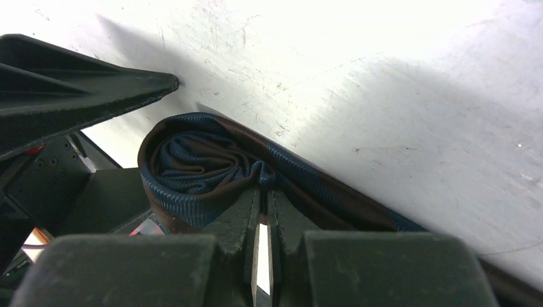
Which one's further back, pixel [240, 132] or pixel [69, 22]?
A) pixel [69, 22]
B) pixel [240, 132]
A) pixel [69, 22]
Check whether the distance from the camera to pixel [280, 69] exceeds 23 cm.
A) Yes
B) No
B) No
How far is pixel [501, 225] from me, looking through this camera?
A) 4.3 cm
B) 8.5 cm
B) 8.5 cm
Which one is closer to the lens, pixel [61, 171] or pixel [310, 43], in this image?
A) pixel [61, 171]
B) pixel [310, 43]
B) pixel [310, 43]
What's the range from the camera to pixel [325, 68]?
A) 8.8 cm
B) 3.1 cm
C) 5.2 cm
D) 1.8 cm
A) 8.8 cm
